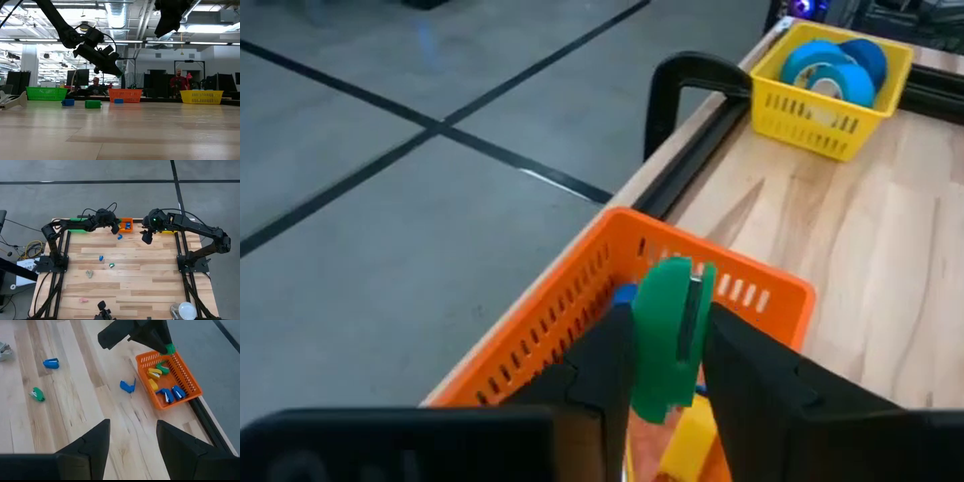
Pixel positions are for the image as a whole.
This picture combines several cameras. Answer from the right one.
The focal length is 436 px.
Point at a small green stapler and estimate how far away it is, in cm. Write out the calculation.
Location: (668, 315)
Edges: (652, 423), (678, 256)
Span in the image = sqrt((678 - 652)^2 + (423 - 256)^2) = 169 px
True span ≈ 4.3 cm
Distance = focal length * true span / span in the image = 436 * 4.3 / 169 = 11.1 cm
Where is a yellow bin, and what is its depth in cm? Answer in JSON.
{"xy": [808, 128], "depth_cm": 36.5}
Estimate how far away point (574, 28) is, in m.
2.679
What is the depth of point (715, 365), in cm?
9.3
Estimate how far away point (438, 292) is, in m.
1.297
